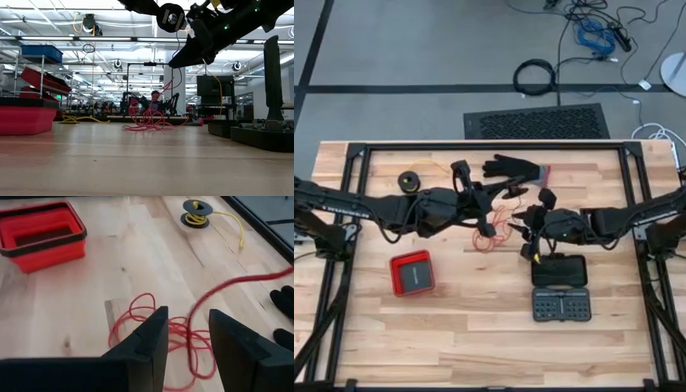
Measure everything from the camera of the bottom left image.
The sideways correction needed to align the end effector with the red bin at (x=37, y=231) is 251 mm left.
